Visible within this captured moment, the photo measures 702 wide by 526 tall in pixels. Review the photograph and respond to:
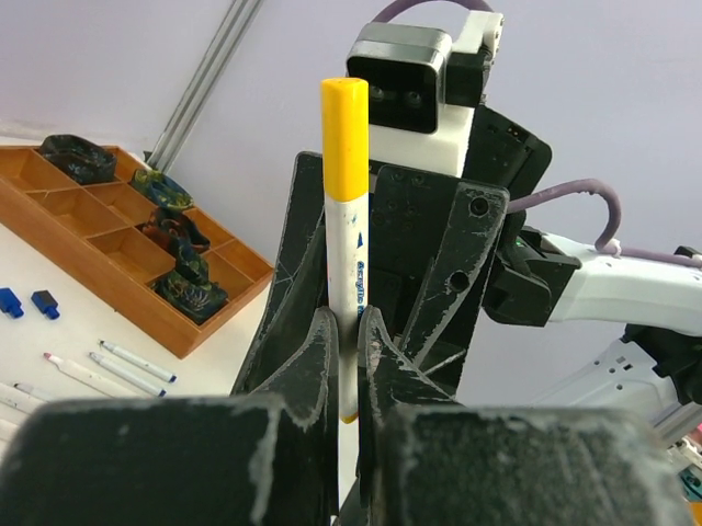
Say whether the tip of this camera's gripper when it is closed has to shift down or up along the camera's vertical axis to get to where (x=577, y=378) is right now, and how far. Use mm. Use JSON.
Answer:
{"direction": "down", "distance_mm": 104}

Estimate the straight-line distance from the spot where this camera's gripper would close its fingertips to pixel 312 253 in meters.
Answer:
0.048

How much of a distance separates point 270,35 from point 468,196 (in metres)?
0.769

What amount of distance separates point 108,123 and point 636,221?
912mm

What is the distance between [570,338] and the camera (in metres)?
0.732

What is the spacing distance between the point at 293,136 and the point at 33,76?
402 mm

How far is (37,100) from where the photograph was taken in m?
0.636

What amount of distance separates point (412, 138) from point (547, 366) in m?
0.675

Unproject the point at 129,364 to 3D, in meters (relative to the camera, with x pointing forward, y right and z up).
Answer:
(0.454, -0.243, -0.109)

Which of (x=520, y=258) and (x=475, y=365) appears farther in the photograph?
(x=475, y=365)

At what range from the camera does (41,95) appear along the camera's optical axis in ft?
2.082

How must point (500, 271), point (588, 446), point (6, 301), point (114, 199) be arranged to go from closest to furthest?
point (588, 446), point (500, 271), point (6, 301), point (114, 199)

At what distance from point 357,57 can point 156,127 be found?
31.94 inches

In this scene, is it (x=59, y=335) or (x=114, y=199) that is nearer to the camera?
(x=59, y=335)

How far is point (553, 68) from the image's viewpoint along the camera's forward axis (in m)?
0.671

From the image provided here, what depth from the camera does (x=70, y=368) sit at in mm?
400

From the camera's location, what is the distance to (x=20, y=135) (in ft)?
2.110

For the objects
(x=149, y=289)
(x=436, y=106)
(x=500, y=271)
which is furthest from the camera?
(x=149, y=289)

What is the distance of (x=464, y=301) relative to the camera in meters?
0.191

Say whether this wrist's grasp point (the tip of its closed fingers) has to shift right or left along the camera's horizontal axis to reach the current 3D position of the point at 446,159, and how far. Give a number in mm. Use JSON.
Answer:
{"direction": "right", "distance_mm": 44}

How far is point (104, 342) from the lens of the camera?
0.448m

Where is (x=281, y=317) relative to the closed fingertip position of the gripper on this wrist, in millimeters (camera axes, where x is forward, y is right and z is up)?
(25, -29, -3)

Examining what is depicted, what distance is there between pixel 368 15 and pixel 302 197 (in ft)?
2.227

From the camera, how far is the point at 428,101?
7.23 inches

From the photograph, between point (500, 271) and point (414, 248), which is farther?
point (500, 271)

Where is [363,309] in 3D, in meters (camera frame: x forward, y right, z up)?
(0.137, 0.002, -0.015)

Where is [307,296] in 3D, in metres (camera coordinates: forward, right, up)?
(0.183, -0.021, -0.015)
